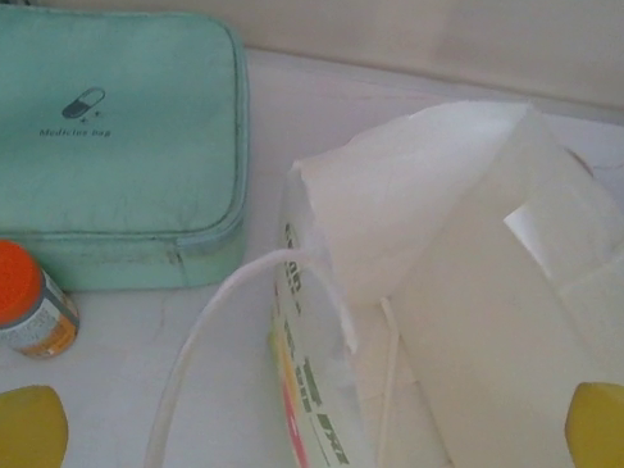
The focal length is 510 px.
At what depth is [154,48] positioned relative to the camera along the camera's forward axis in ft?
1.391

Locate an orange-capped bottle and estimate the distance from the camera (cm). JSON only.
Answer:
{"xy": [8, 299], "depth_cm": 30.1}

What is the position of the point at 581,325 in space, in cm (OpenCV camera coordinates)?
(11.7, 3.9, 21.9)

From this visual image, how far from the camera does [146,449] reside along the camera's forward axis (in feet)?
1.216

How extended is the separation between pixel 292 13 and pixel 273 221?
0.238 meters

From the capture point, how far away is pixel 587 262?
21.0cm

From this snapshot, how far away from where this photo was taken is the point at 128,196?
1.171 feet

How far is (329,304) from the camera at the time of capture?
0.173 m

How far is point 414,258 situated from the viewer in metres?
0.354

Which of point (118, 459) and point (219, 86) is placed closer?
point (118, 459)

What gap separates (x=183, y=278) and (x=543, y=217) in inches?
10.94

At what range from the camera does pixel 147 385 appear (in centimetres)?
39.1

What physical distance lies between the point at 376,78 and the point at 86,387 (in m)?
0.428

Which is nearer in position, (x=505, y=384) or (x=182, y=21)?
(x=505, y=384)

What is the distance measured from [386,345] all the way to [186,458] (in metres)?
0.181

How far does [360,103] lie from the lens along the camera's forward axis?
54.4 centimetres

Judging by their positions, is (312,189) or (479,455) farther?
(479,455)

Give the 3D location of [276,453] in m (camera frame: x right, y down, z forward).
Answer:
(-0.027, 0.165, 0.382)
